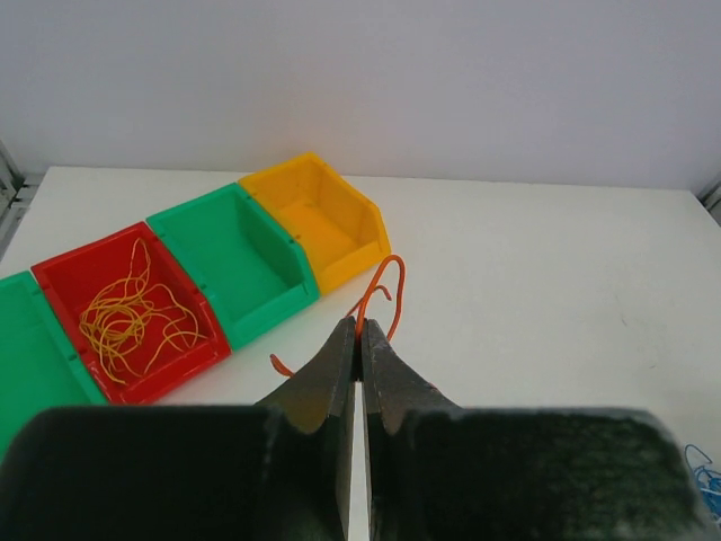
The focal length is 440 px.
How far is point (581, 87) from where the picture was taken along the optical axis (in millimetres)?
631

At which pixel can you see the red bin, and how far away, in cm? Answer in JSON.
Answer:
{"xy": [90, 246], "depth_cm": 47.2}

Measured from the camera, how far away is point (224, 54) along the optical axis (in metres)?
0.545

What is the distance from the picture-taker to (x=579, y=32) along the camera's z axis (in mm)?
567

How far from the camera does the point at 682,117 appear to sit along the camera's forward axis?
2.265 ft

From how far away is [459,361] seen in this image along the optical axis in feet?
1.748

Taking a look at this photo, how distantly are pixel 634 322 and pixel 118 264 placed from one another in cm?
66.8

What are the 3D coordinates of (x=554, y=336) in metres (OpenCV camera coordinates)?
(0.249, 0.077, 0.573)

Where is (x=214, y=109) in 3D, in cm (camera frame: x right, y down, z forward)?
(-20.4, -23.0, 60.3)

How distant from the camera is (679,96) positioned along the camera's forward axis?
0.660 metres

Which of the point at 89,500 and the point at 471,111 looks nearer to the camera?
the point at 89,500

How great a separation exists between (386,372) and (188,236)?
506 millimetres

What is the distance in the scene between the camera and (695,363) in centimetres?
57.6

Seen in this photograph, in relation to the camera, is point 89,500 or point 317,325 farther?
point 317,325

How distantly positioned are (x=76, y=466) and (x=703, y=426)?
0.669 meters

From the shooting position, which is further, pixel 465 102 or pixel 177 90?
pixel 465 102

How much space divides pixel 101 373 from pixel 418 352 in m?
0.332

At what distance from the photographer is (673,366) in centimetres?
56.8
